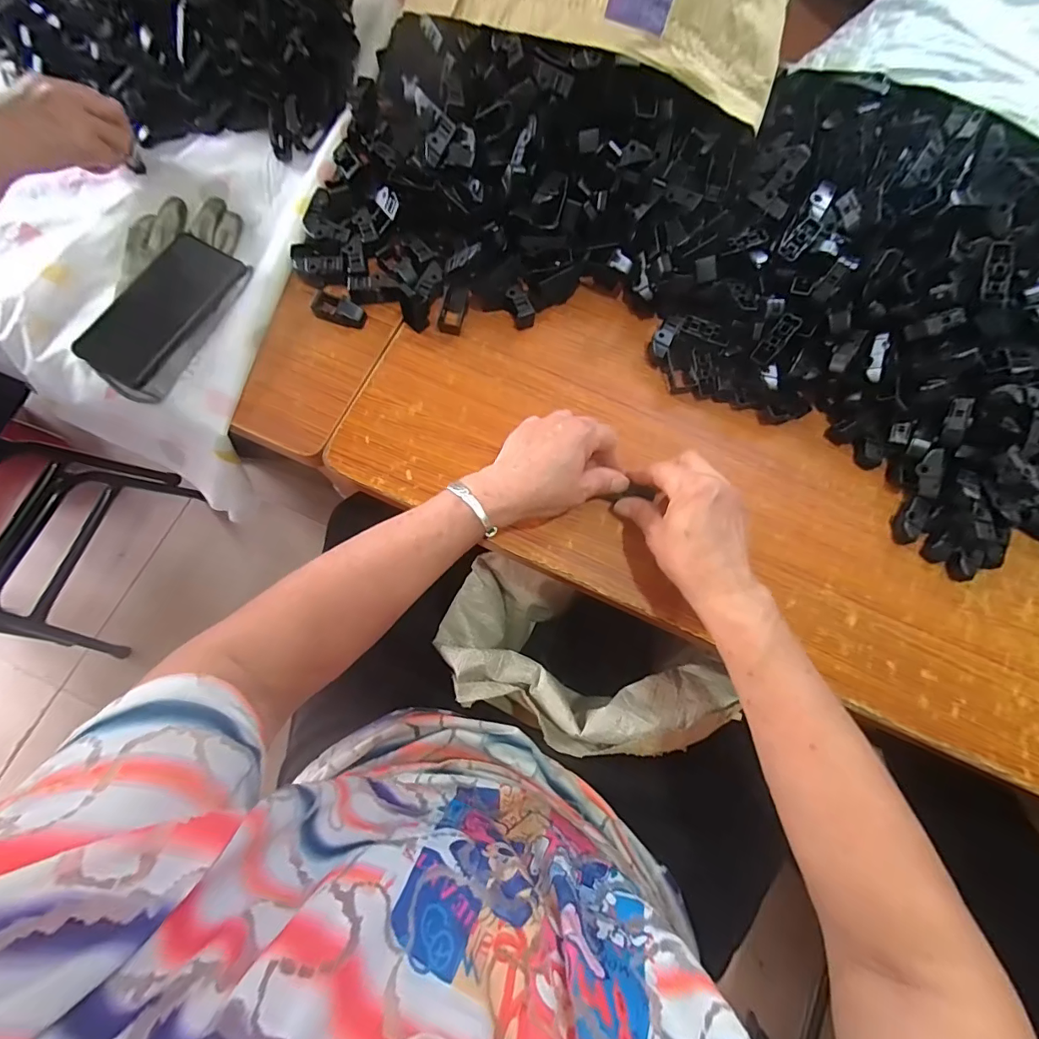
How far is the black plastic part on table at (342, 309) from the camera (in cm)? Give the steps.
Opposite edges: (312, 300), (367, 318)
Physical size ≈ 5.7 cm
Size in the image = √((367 - 312)² + (318 - 300)²) = 58 px
Focal length ≈ 470 px
Depth = focal length · physical size / size in the image = 470 · 5.7 / 58 = 46.2 cm
